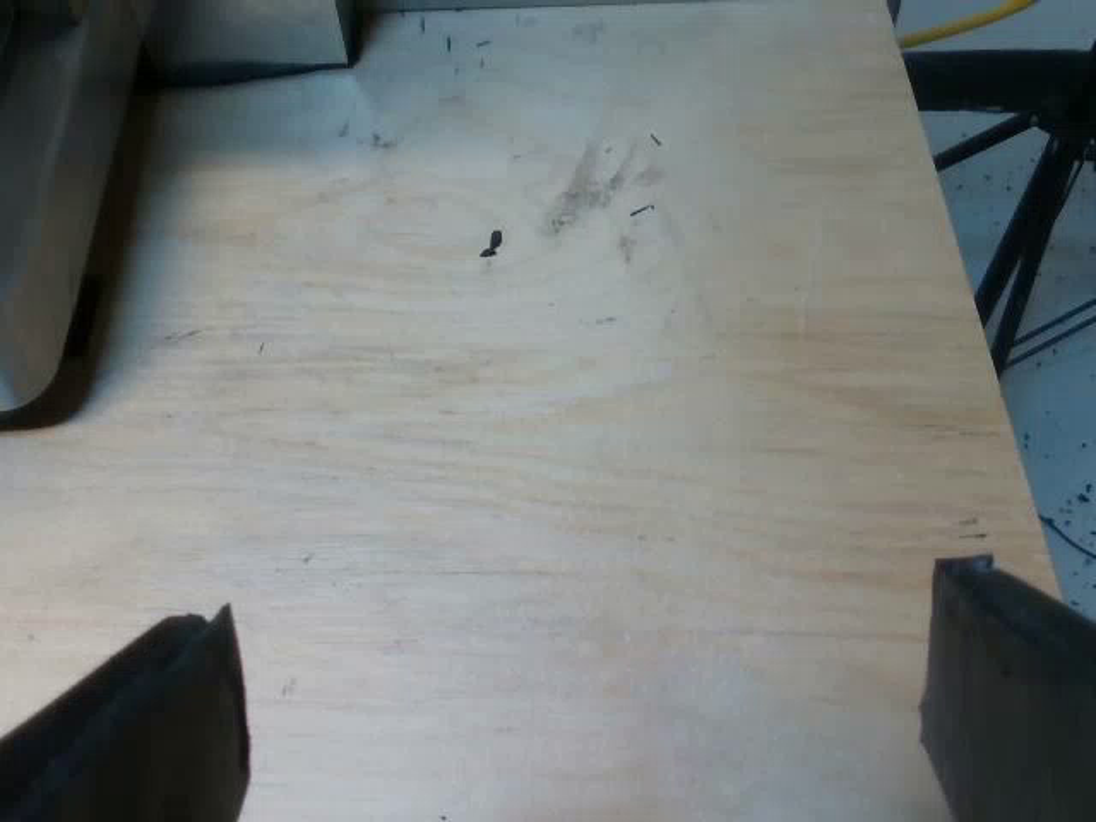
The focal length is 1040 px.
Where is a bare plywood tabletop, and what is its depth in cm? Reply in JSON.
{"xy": [565, 446], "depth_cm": 32.4}
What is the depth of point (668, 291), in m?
0.357
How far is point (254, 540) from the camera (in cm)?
30.8
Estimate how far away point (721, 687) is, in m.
0.281
